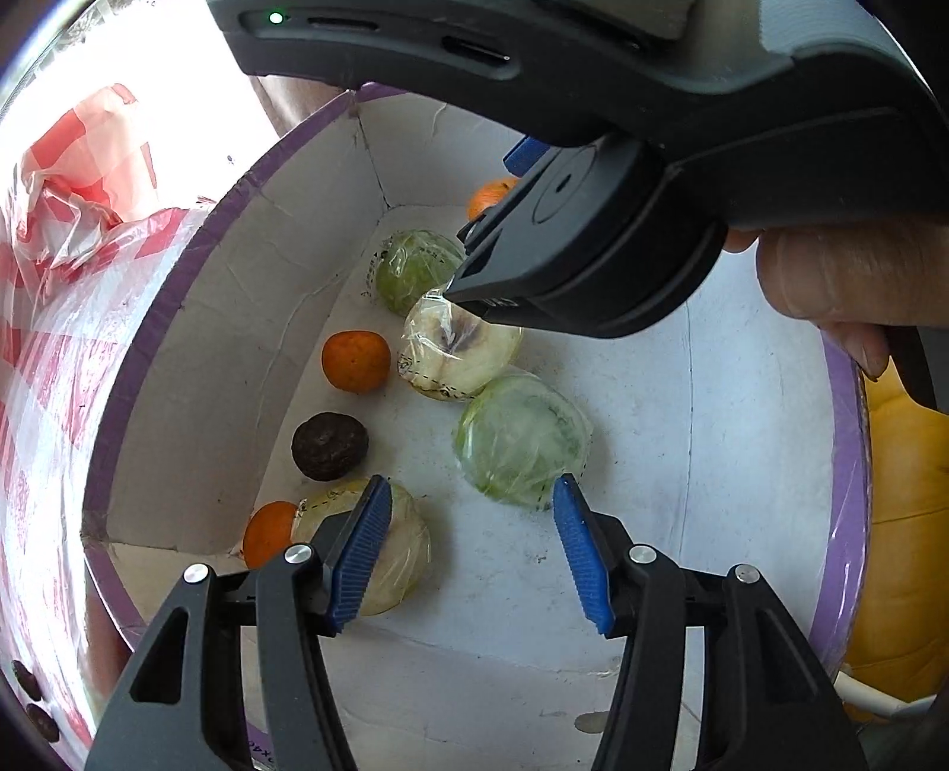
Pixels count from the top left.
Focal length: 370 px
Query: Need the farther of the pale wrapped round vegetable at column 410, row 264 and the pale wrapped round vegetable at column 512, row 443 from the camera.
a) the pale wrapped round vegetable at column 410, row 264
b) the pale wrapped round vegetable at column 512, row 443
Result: a
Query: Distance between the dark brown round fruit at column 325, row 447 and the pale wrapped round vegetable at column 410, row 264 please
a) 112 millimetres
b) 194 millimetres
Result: a
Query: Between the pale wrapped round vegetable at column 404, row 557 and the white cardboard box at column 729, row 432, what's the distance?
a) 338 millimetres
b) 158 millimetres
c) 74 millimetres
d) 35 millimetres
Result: b
